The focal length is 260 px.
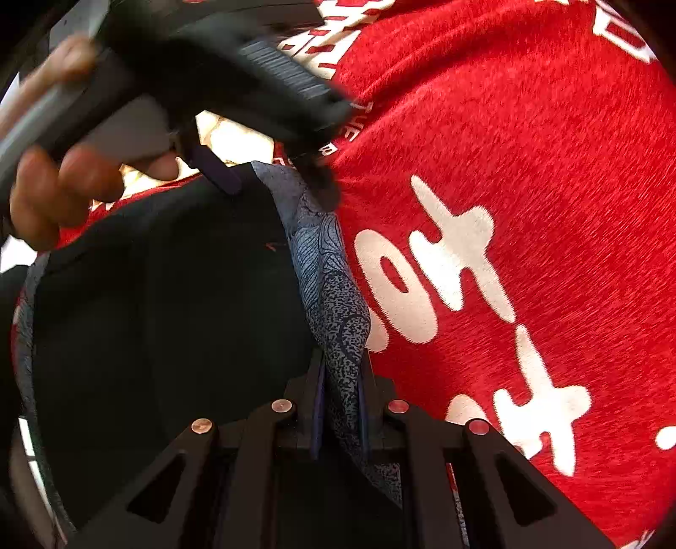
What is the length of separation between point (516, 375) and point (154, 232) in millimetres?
354

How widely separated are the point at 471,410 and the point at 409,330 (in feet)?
0.307

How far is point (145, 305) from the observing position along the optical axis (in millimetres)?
145

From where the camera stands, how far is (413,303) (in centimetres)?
24.3

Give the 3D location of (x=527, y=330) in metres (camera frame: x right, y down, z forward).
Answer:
(0.167, 0.038, 0.188)

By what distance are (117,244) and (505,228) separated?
0.341 m

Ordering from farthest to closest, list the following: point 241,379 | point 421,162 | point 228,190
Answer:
point 421,162
point 228,190
point 241,379

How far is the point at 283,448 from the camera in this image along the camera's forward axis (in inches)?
2.51

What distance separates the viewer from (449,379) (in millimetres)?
202

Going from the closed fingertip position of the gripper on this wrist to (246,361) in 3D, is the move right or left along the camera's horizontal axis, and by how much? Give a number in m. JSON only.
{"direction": "left", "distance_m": 0.058}

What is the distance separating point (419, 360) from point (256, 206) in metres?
0.199

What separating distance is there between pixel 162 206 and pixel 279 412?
8.96 inches

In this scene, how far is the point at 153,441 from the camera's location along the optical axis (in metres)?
0.099

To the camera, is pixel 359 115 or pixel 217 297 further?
pixel 359 115

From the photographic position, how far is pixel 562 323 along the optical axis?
0.515 ft

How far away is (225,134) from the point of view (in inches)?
12.82

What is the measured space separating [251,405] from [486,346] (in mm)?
214

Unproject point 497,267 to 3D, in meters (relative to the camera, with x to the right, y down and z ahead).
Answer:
(0.143, -0.018, 0.207)

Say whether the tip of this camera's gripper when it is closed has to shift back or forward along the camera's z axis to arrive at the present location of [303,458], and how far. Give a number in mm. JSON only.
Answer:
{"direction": "back", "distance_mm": 66}

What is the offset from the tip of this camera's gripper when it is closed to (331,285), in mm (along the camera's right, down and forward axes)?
(-6, -38, 26)

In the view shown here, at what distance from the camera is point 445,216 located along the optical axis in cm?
24.6

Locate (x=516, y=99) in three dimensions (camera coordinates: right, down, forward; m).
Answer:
(0.166, -0.179, 0.156)

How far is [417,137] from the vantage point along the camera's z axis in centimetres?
24.9

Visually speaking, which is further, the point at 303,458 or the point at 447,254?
the point at 447,254

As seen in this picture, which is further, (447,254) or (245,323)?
(447,254)

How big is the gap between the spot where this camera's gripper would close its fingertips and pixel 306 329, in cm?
5.1

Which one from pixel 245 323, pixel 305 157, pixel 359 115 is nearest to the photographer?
pixel 305 157
